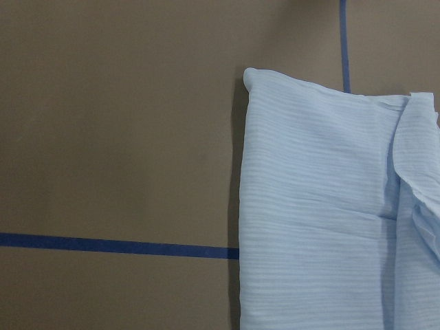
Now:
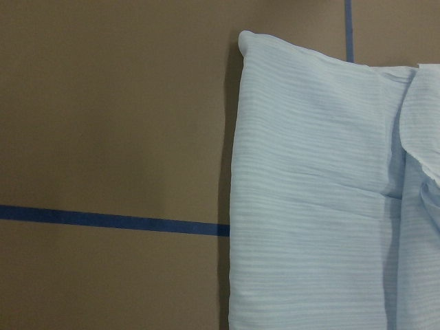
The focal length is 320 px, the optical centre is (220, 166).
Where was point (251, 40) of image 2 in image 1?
[255, 77]
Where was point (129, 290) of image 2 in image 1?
[149, 312]
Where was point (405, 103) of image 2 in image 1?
[398, 130]
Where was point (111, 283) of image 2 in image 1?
[133, 306]
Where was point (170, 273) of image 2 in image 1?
[185, 295]
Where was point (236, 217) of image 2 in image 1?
[245, 242]
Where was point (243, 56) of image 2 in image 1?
[248, 91]
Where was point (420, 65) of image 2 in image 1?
[412, 94]
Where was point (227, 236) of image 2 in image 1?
[236, 259]
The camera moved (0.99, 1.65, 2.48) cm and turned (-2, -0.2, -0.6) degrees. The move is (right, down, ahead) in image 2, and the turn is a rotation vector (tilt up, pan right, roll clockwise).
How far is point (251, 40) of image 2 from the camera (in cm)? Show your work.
In image 1: (255, 77)
Lens distortion: small
Without the rotation = (255, 77) rotated by (2, 0.2, 0.6) degrees = (258, 65)
Parallax in y = 65 - 40 = 25 px
Pixels from centre = 65 - 166 = -101 px
Depth = (focal length * move down - pixels from centre * move ahead) / parallax = (320 * 1.65 - (-101) * 2.48) / 25 = (528 - (-250.48)) / 25 = 778.48 / 25 = 31.1 cm
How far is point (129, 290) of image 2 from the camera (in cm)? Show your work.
In image 1: (149, 312)
Lens distortion: small
Without the rotation = (149, 312) rotated by (2, 0.2, 0.6) degrees = (150, 298)
Parallax in x = 150 - 129 = 21 px
Pixels from centre = 150 - 220 = -70 px
Depth = (focal length * move right - pixels from centre * move ahead) / parallax = (320 * 0.99 - (-70) * 2.48) / 21 = (316.8 - (-173.6)) / 21 = 490.4 / 21 = 23.4 cm
